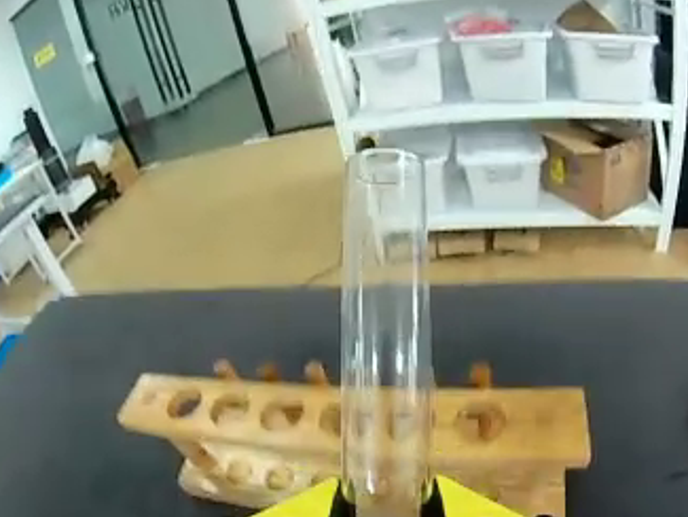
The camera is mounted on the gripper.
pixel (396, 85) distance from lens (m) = 1.35
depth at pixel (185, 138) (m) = 3.69
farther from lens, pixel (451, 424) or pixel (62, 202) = pixel (62, 202)
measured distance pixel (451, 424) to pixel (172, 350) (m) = 0.30
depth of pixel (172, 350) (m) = 0.39
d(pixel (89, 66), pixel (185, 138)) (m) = 1.27
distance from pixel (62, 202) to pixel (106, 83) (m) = 1.28
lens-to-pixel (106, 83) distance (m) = 3.50
